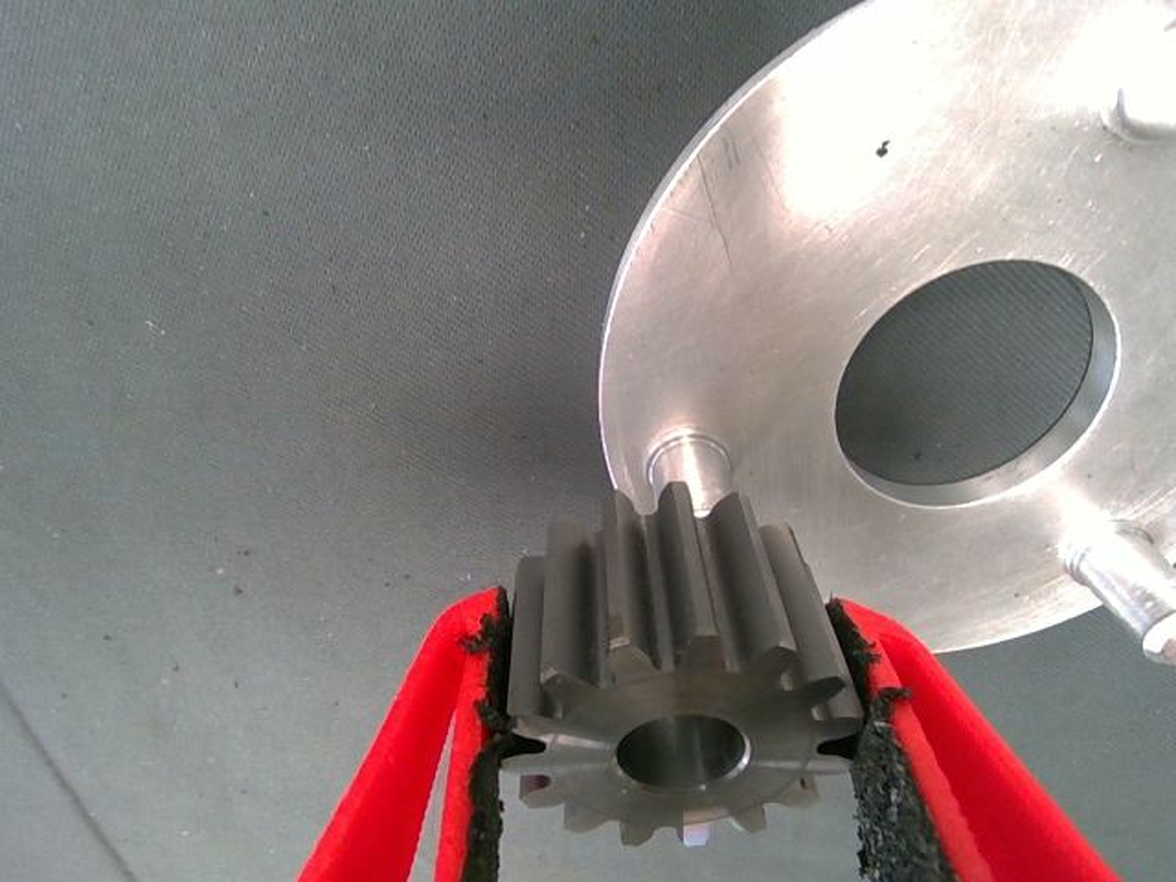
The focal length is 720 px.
Question: Give your best guess for how wide the gear is. Measure in mm.
Answer: 36 millimeters.

Question: How far is the gear from where the picture was taken? Measure in mm.
Answer: 74 millimeters.

